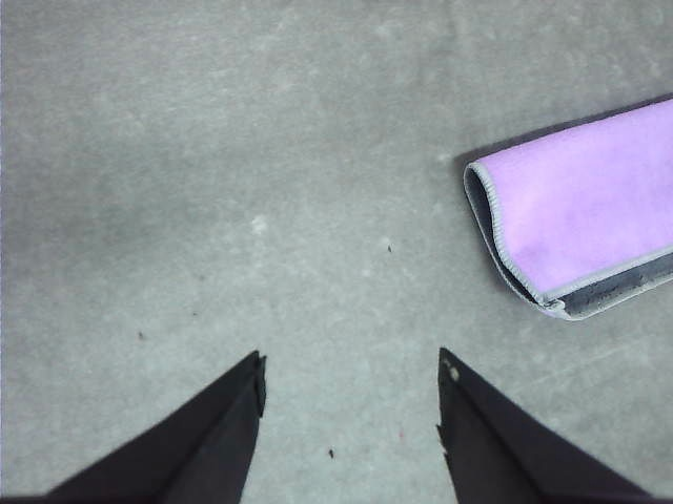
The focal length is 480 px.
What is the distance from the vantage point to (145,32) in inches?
10.52

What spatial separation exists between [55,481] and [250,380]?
0.206 metres

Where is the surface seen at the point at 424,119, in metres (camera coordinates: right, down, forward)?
(0.048, -0.085, 0.308)

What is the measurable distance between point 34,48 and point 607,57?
0.368m

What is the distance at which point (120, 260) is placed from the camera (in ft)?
0.843

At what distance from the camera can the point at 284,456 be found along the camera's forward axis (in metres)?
0.273

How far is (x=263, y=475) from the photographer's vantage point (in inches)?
10.60

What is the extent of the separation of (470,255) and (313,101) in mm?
139

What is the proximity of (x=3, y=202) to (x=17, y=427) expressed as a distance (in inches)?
4.50

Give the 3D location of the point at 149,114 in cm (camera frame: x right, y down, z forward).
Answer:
(-11.1, -7.5, 26.5)

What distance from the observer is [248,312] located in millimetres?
273

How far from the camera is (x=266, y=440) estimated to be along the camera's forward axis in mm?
271

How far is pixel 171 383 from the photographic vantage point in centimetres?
26.0

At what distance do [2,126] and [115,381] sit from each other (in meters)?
0.144

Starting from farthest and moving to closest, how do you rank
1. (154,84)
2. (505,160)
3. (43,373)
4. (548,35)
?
1. (548,35)
2. (505,160)
3. (154,84)
4. (43,373)

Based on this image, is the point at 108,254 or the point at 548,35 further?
the point at 548,35

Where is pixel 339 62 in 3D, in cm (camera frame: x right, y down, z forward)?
(-0.7, -11.7, 29.6)

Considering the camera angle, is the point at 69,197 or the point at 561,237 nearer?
the point at 69,197

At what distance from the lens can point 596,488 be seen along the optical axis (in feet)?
0.232

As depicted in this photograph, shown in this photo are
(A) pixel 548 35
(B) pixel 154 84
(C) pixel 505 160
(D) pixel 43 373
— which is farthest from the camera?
(A) pixel 548 35

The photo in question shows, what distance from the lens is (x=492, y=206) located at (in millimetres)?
292

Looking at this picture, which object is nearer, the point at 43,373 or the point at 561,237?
the point at 43,373

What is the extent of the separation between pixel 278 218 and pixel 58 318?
0.125 m
